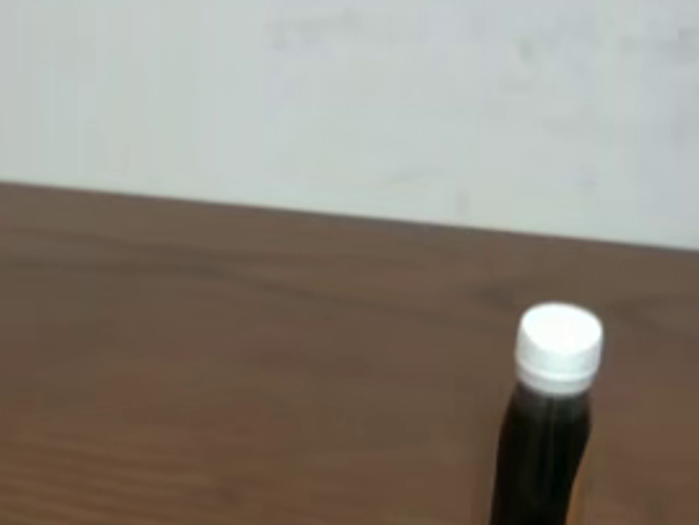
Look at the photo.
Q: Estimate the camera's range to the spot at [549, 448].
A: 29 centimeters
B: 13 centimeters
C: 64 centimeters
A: A
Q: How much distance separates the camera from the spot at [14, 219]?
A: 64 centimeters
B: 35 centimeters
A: A
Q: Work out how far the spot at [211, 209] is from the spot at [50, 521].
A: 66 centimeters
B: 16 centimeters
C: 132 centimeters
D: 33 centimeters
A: D
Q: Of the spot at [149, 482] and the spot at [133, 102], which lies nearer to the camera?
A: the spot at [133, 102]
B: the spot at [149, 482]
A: B
